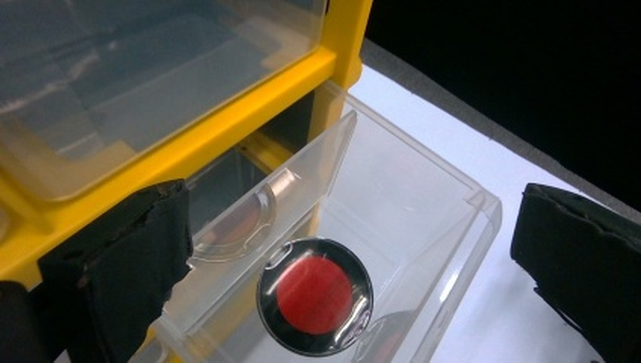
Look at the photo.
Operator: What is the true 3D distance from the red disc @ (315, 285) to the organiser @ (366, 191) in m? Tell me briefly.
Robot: Straight-line distance, the red disc @ (315, 285) to the organiser @ (366, 191): 0.061 metres.
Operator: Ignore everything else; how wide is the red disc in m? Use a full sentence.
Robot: Measured across, the red disc comes to 0.039 metres.
